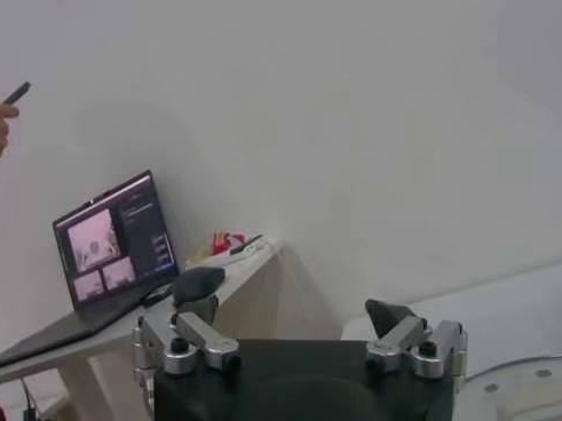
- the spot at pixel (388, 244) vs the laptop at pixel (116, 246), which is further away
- The laptop at pixel (116, 246).
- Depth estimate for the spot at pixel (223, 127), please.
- 76.9cm.
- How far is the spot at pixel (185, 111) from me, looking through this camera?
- 79.1cm.
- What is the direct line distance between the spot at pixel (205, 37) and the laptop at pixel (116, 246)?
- 50.7cm.
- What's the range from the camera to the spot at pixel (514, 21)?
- 56.8cm.
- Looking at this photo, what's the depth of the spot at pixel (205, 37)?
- 74.4cm.
